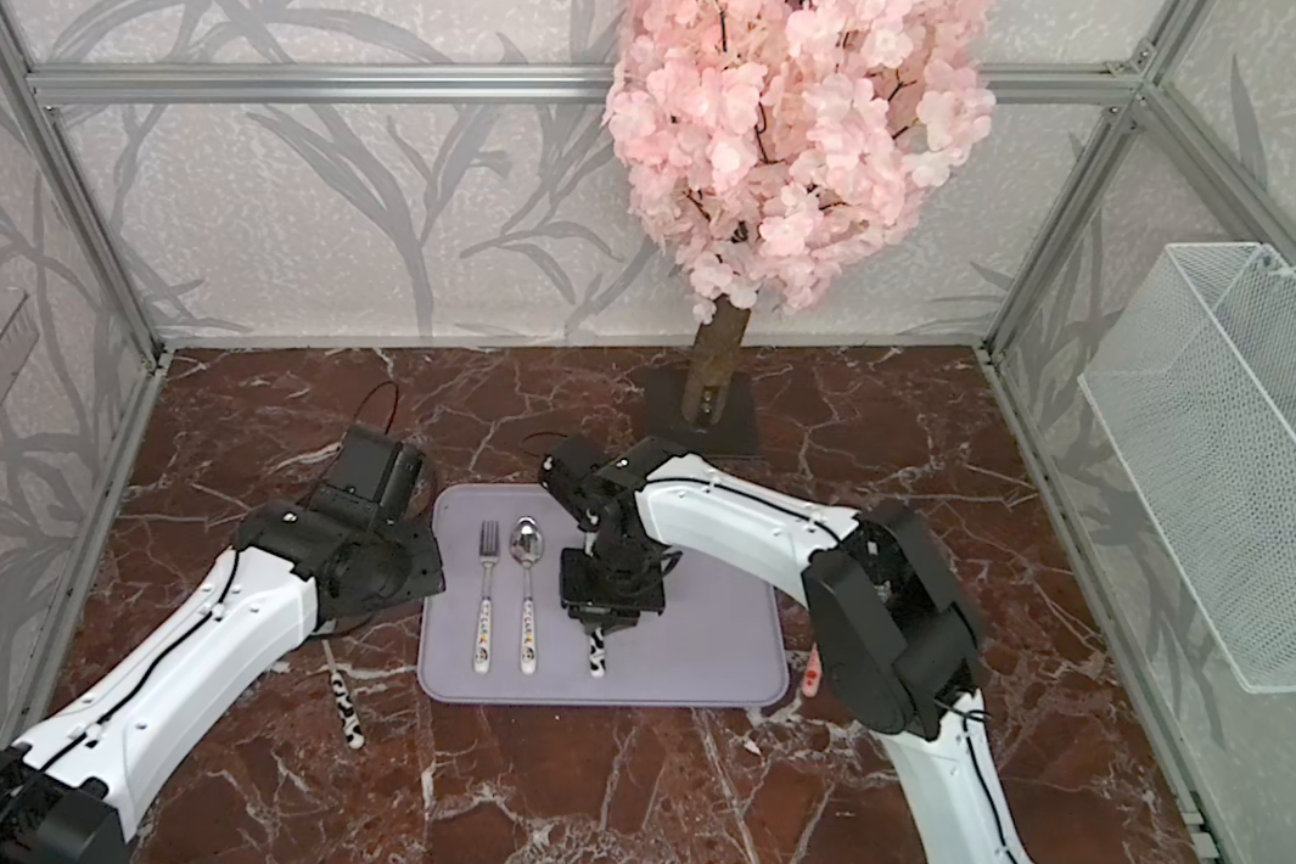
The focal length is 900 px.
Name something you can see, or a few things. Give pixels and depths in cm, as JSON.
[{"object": "cow pattern handle fork", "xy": [353, 738], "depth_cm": 87.3}, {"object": "white cartoon handle spoon", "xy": [526, 534], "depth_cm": 101.0}, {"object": "white cartoon handle fork", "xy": [491, 538], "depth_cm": 102.9}, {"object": "dark metal tree base", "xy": [665, 394], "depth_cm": 119.2}]
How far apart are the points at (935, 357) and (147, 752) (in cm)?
110.5
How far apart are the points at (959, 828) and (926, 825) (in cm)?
2.7
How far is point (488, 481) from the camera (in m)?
1.091
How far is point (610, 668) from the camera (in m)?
0.925
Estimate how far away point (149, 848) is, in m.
0.826
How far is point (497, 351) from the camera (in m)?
1.227
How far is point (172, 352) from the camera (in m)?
1.235
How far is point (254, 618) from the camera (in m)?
0.531
